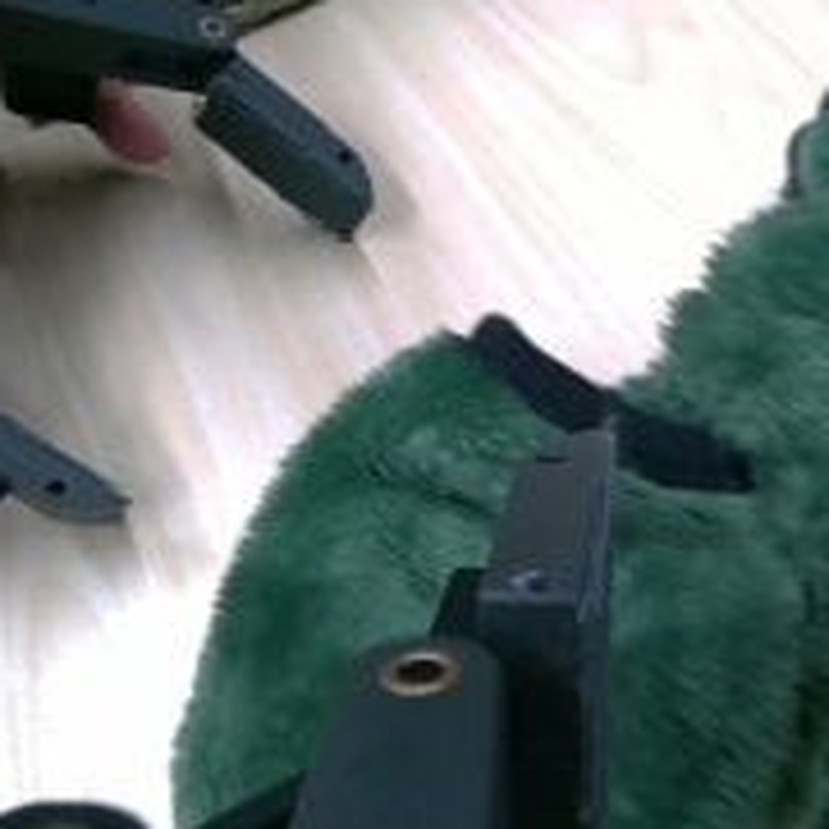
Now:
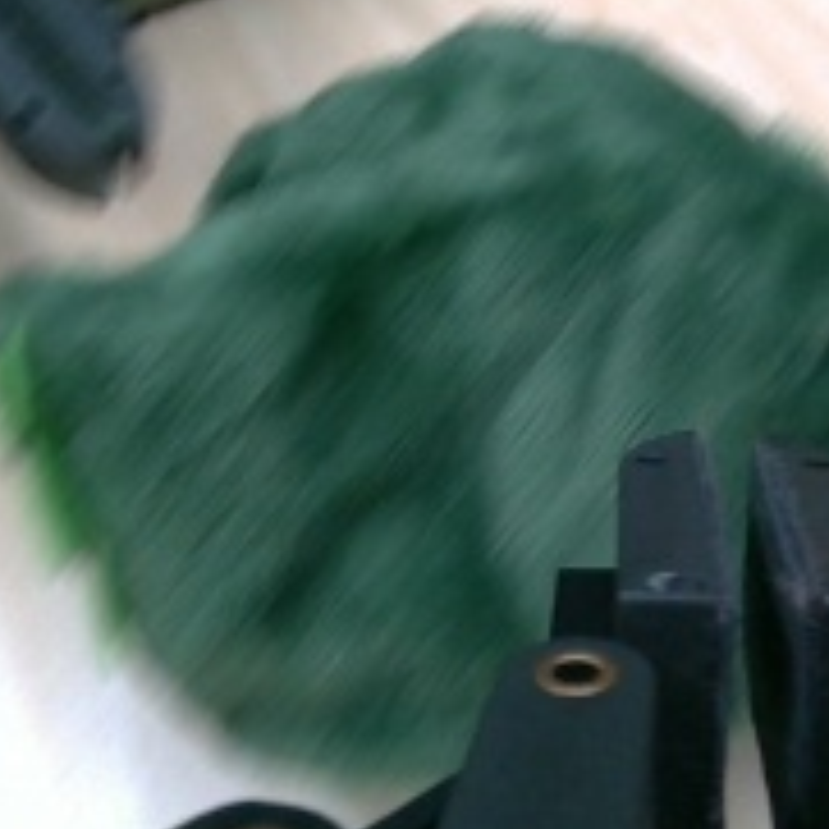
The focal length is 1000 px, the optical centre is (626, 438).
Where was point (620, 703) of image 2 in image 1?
on the gripper
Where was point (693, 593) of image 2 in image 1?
on the gripper
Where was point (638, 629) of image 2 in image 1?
on the gripper
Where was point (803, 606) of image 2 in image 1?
on the gripper
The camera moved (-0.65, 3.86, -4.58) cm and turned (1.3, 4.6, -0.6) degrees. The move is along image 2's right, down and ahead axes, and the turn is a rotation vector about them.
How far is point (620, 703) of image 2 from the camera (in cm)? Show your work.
In image 1: it moves with the camera, so can't triangulate
Depth ≈ 6.4 cm
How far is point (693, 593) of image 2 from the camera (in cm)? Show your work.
In image 1: it moves with the camera, so can't triangulate
Depth ≈ 7.3 cm
